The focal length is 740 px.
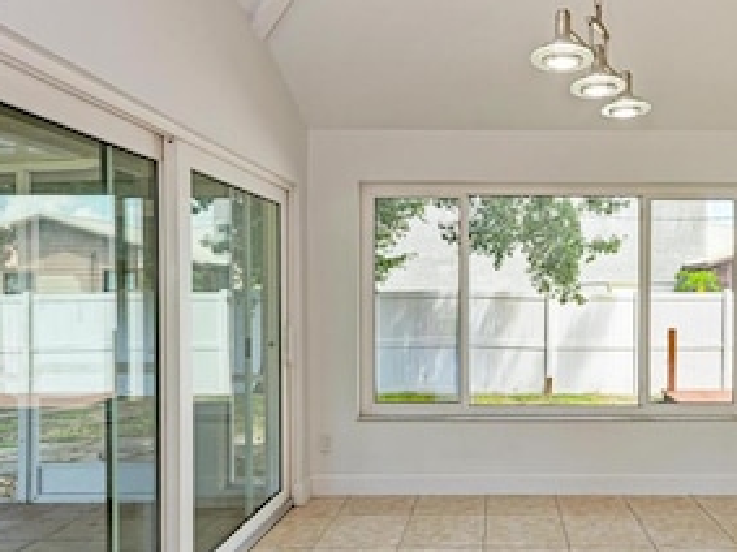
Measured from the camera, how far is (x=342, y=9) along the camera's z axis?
386 centimetres

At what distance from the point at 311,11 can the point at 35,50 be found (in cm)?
193

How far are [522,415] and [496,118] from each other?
191 centimetres

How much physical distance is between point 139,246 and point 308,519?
2.14 m

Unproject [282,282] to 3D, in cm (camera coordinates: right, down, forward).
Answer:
(-47, 4, 460)

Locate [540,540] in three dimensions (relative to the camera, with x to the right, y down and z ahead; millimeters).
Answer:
(923, 1404, 3786)

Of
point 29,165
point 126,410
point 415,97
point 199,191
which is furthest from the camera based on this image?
point 415,97

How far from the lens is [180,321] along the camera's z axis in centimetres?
316

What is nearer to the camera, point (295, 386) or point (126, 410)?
point (126, 410)

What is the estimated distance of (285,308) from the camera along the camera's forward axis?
4611mm

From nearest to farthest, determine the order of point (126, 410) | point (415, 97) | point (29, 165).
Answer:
point (29, 165) < point (126, 410) < point (415, 97)

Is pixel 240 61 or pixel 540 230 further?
pixel 540 230

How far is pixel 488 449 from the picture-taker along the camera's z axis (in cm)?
469

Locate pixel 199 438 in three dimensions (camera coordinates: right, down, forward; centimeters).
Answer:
(-71, 72, 345)

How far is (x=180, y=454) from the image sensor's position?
10.4 ft

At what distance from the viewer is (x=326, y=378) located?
4859mm

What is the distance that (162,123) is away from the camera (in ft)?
9.74

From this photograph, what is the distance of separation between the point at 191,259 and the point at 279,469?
179 centimetres

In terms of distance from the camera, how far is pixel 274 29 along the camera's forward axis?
401 cm

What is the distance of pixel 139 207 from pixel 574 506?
9.82ft

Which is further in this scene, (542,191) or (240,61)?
(542,191)

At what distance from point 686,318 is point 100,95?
363 centimetres

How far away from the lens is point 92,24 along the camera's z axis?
2.46 metres
